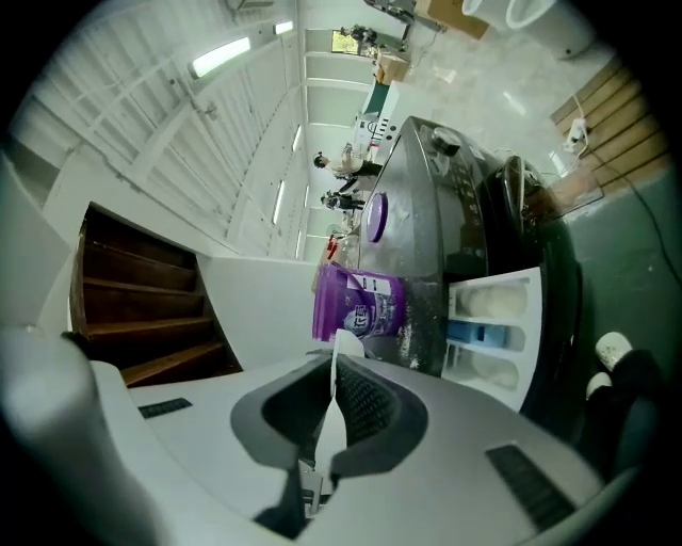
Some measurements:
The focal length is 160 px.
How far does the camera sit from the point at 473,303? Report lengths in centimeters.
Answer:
18.8 cm
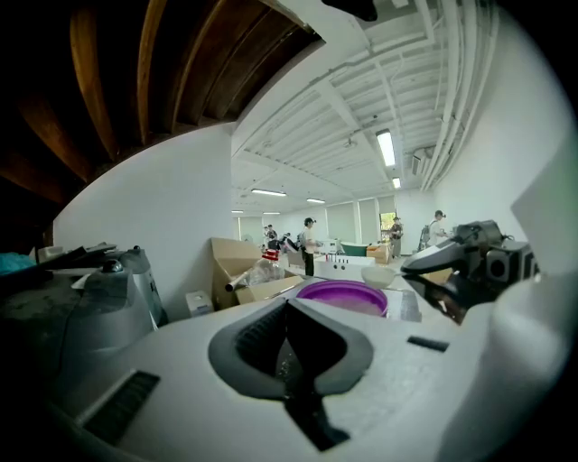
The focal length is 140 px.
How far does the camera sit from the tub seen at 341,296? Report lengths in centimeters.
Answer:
27.5 cm
